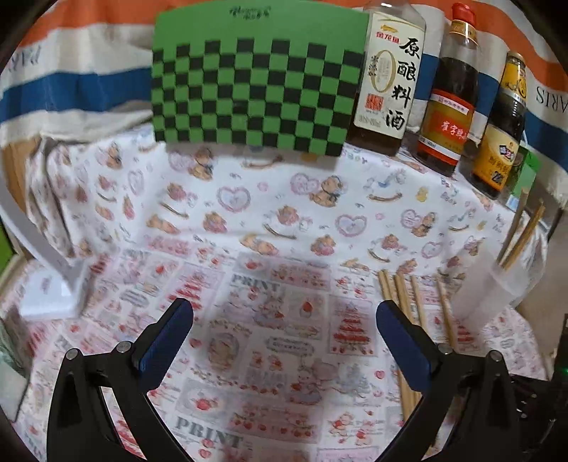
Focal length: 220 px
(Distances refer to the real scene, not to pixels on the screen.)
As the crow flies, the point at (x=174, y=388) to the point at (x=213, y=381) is 0.035 metres.
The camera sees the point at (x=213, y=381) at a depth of 0.146 metres.
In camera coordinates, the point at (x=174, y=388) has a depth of 0.132 metres.
